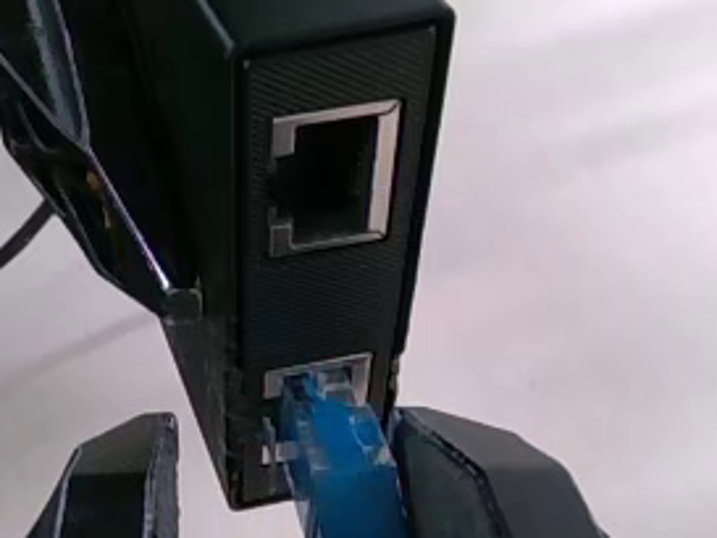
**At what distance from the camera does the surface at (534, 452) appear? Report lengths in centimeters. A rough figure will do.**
Somewhere near 8 cm.

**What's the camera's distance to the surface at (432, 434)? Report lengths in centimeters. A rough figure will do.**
That's 9 cm.

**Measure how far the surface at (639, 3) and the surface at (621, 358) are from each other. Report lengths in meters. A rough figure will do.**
Straight line: 0.13 m.

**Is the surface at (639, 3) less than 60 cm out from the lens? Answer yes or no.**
Yes.

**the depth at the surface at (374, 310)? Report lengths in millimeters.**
Approximately 102 mm.

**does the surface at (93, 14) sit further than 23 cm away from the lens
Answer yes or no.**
No.

